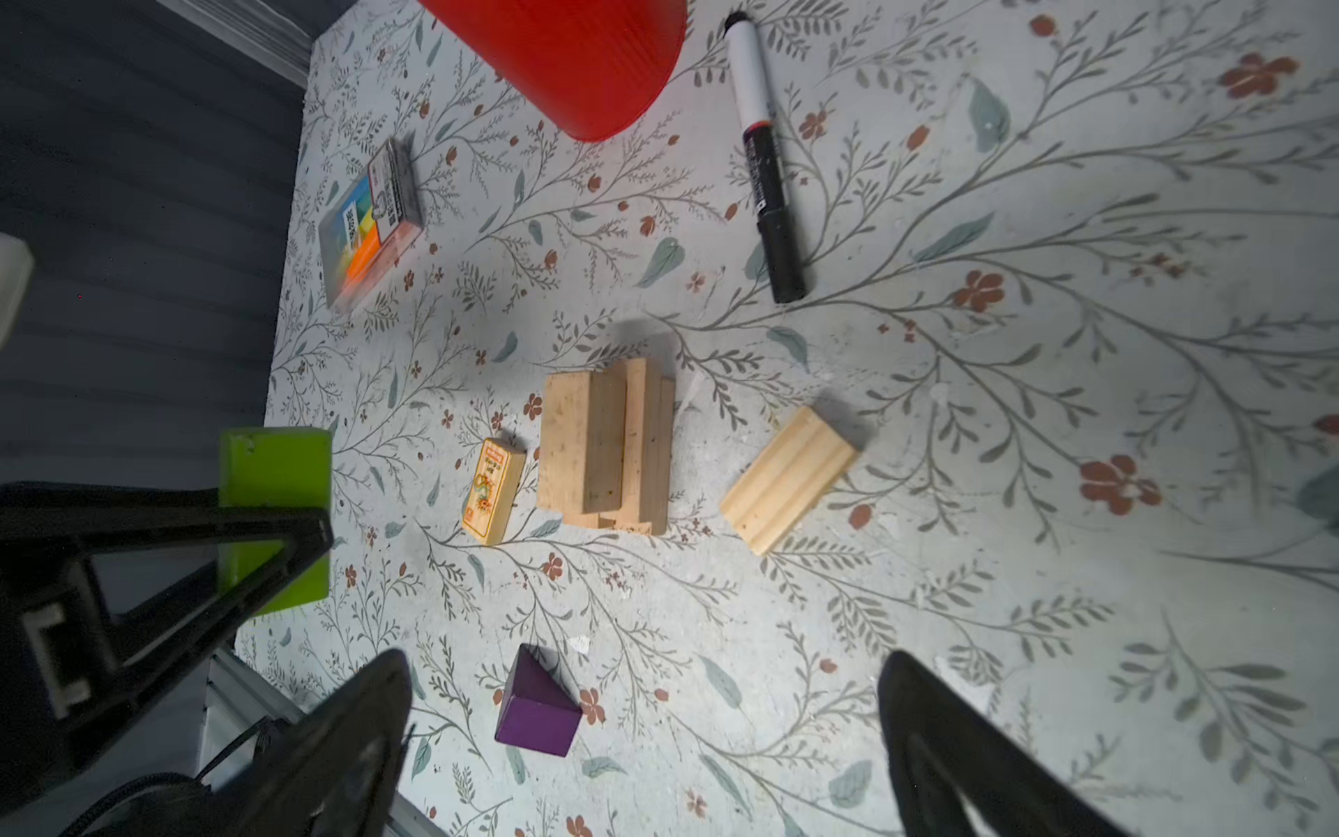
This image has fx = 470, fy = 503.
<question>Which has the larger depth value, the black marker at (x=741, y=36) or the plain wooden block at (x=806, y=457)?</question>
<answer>the black marker</answer>
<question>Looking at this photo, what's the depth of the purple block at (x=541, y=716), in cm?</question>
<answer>25.7 cm</answer>
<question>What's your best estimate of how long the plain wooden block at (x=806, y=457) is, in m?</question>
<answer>0.058 m</answer>
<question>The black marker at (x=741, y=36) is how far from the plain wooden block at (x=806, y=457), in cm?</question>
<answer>19.7 cm</answer>
